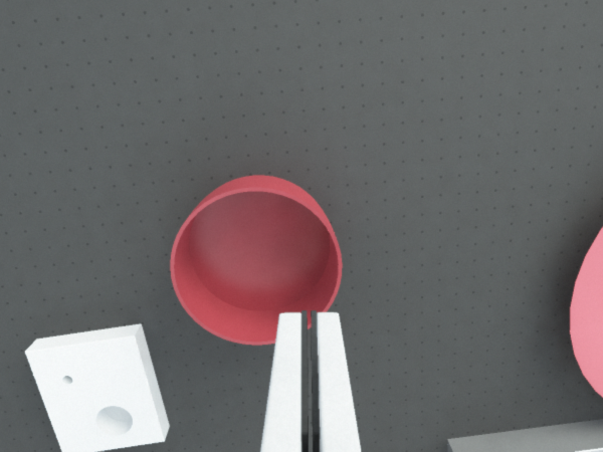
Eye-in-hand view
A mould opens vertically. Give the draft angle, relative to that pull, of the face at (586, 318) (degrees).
72 degrees.
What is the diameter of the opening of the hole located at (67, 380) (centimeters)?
0.5 centimeters.
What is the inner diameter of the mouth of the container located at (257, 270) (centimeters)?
6.8 centimeters.
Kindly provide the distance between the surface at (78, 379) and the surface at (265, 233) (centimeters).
11.7 centimeters.
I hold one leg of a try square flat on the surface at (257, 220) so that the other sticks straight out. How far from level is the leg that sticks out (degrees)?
90 degrees.
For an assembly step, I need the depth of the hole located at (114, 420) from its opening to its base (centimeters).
1.0 centimeters.
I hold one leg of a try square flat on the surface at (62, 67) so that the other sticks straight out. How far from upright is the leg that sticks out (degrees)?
0 degrees.
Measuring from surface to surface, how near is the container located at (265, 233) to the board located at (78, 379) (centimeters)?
3.8 centimeters.
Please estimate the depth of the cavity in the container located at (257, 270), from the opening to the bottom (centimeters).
2.5 centimeters.
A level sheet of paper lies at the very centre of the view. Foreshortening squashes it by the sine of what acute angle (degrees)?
71 degrees.
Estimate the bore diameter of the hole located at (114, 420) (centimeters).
1.8 centimeters.
